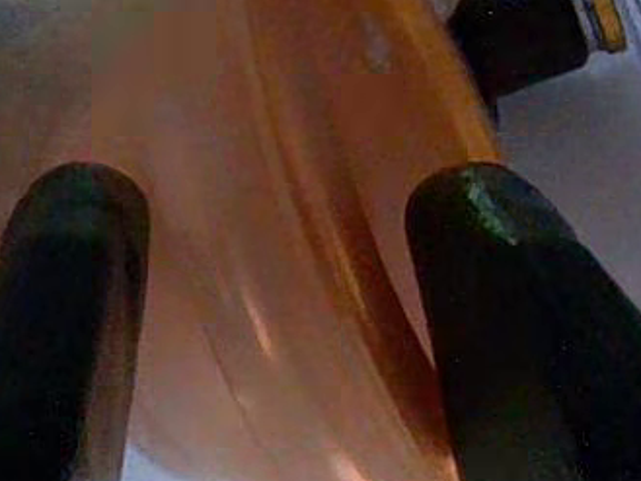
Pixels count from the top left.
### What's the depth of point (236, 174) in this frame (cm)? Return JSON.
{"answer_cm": 9.4}

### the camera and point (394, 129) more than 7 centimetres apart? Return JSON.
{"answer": true}

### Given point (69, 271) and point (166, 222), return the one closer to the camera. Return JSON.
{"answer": "point (69, 271)"}

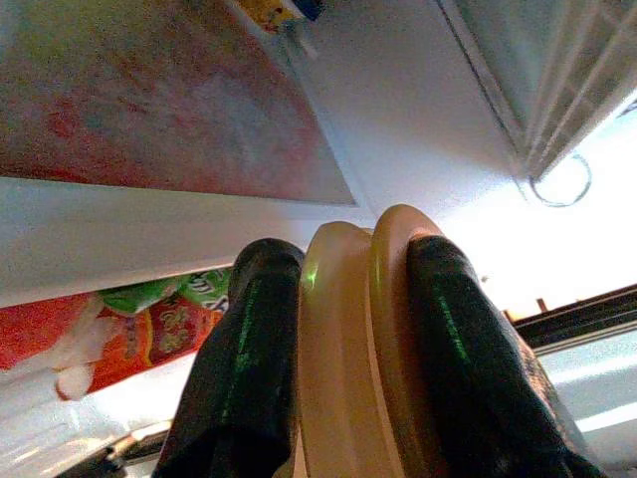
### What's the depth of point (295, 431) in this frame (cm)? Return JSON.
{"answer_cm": 5.8}

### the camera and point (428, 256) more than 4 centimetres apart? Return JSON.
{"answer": true}

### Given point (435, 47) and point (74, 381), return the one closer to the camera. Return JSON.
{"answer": "point (74, 381)"}

